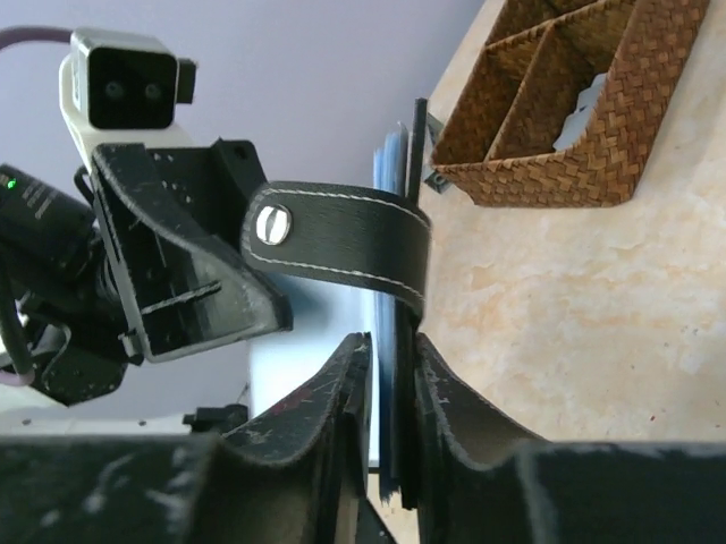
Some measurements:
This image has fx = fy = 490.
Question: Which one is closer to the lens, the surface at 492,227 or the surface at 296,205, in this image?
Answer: the surface at 296,205

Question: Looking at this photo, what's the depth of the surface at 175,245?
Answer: 8.8in

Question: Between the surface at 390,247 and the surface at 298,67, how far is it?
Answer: 27.0in

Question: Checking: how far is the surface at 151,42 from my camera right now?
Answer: 10.0in

